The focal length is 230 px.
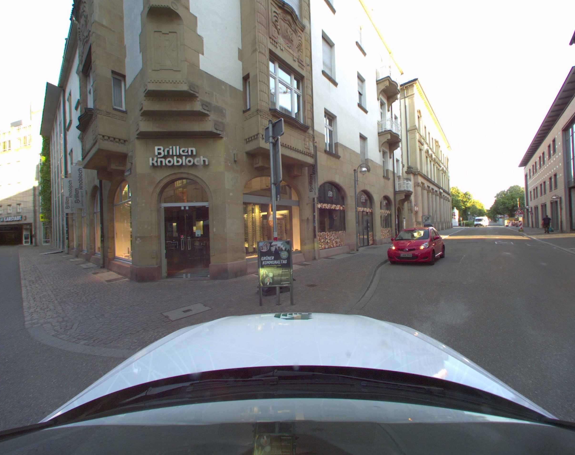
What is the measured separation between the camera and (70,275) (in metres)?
8.31

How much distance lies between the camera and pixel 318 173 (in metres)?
10.8

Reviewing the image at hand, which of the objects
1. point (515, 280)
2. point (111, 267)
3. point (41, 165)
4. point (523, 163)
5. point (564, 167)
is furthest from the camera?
point (523, 163)

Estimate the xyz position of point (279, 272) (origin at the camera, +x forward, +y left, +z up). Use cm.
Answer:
(474, 16, -92)

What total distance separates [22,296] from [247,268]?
567cm

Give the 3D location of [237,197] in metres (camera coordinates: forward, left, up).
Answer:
(7.29, 1.55, 0.93)

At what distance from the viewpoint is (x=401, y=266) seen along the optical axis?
8336 mm

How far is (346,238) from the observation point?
13.0 m

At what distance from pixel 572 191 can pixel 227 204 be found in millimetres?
31157

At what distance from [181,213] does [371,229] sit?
720 inches

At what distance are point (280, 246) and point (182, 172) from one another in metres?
4.20

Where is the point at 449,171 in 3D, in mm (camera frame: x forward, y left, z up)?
(47307, -33707, 11456)

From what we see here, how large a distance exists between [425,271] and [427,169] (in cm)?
2974

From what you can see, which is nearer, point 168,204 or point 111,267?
point 168,204

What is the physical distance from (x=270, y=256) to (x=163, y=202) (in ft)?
15.8

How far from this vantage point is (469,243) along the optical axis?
1583cm

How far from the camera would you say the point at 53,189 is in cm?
2481

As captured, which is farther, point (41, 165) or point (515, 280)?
point (41, 165)

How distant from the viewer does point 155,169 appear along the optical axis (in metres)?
6.84

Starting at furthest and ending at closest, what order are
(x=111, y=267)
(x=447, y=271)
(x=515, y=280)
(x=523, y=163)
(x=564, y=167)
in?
(x=523, y=163) > (x=564, y=167) > (x=111, y=267) > (x=447, y=271) > (x=515, y=280)

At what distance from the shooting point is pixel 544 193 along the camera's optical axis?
2862 centimetres

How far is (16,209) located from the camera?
33655mm

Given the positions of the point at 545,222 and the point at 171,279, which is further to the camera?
the point at 545,222
